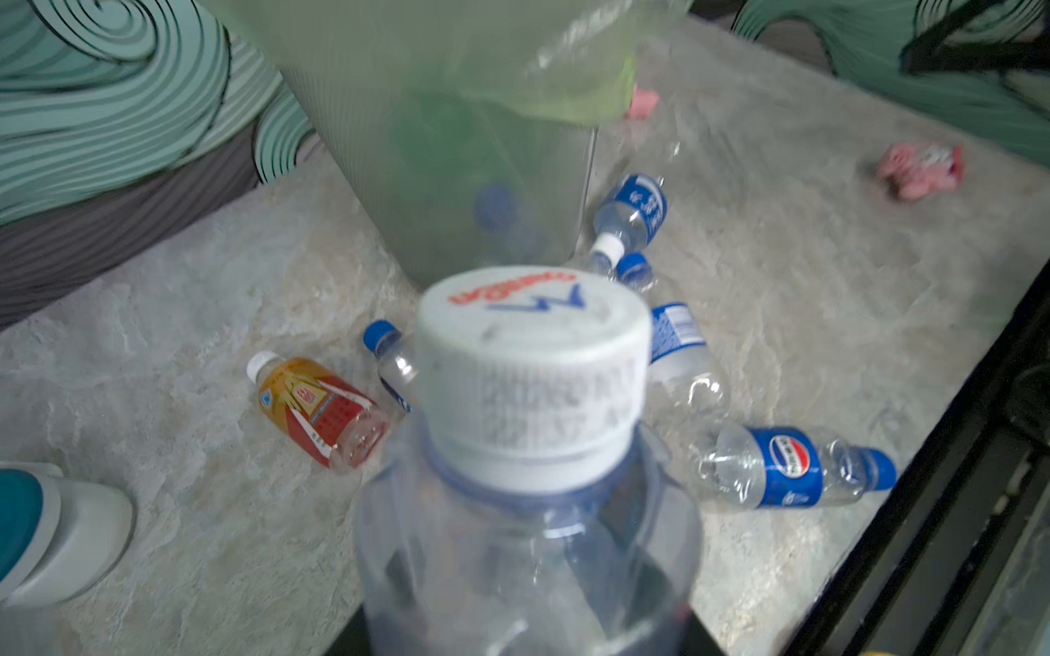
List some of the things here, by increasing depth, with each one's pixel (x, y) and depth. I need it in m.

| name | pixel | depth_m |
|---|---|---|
| translucent trash bin | [450, 185] | 0.252 |
| orange labeled bottle | [333, 421] | 0.289 |
| pink plush toy | [915, 173] | 0.396 |

